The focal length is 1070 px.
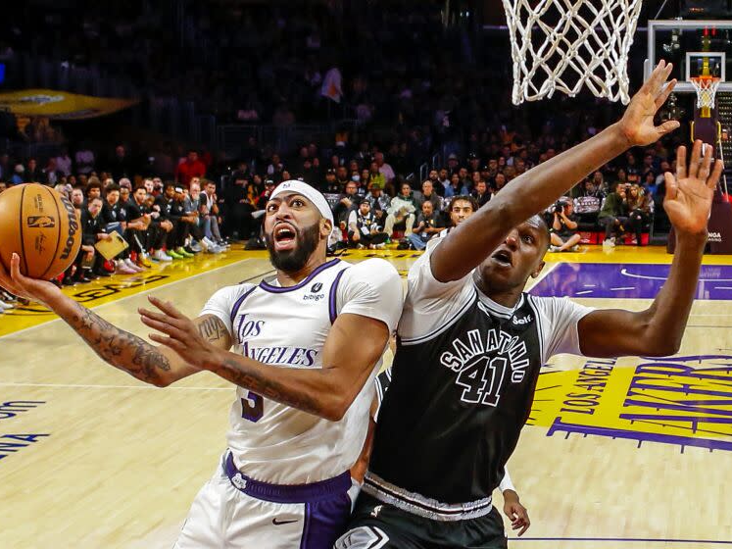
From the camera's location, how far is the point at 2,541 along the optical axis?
5.87 m

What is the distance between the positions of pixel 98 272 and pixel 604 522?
12.3 m

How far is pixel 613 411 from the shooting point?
8380 mm

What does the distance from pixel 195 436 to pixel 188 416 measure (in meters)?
0.65

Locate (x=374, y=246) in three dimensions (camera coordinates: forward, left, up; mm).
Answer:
(21191, -174, 552)

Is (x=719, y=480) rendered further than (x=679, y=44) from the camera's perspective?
No

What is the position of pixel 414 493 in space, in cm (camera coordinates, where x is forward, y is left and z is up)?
(335, -15, -68)

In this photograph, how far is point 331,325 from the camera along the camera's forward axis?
11.3 ft

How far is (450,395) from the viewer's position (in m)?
3.34

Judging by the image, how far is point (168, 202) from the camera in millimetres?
19276

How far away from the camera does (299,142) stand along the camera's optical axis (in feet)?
87.5

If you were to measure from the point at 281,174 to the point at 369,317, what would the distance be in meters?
20.3

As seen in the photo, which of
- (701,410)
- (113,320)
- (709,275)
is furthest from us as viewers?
(709,275)

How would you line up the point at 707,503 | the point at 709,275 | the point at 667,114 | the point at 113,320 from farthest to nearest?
the point at 667,114, the point at 709,275, the point at 113,320, the point at 707,503

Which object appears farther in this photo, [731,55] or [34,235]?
[731,55]

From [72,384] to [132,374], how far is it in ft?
22.7

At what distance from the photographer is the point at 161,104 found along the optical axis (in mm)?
26323

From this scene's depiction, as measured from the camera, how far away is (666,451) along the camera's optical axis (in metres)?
7.33

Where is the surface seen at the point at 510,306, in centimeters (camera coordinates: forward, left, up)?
(352, -47, -10)

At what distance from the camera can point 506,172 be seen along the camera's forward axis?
922 inches

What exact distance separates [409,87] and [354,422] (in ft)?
86.2

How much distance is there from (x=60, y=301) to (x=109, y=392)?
667 centimetres
